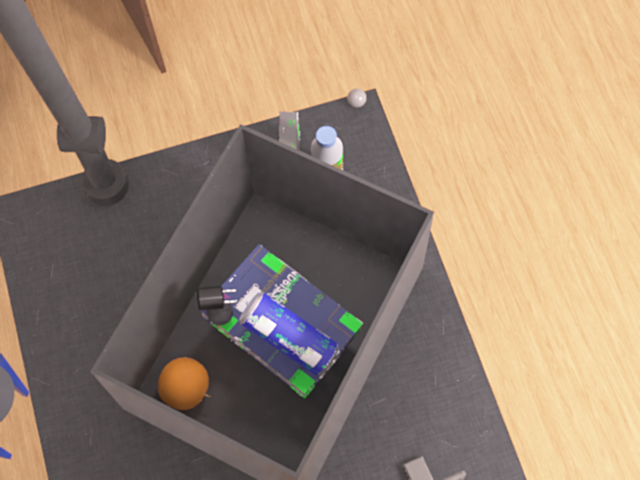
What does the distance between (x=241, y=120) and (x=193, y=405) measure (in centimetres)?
125.5

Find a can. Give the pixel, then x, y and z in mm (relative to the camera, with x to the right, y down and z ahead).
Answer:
(289,333), at (-41, 125, 1389)

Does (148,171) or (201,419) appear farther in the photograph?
(148,171)

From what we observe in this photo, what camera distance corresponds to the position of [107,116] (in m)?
2.633

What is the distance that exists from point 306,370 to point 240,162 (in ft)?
1.049

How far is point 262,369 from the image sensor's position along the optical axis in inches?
60.96

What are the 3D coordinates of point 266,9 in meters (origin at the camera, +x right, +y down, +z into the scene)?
(-0.142, -0.610, 2.745)

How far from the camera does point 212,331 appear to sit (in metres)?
1.572

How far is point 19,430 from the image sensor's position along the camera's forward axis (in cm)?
233.7

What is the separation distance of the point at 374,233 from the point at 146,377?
1.323 feet

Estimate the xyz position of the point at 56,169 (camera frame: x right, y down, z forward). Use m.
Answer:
(-0.656, -0.175, 2.580)

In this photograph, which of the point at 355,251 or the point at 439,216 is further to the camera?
the point at 439,216

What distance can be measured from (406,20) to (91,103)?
2.775ft

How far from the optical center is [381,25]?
272.0 centimetres

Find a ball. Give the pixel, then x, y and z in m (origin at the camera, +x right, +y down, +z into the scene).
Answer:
(356, 97), at (0.059, -0.232, 1.688)

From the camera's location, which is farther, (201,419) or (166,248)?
(201,419)

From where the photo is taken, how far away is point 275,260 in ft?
4.943

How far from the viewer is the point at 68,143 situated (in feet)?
4.857

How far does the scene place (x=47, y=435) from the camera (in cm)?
152.0
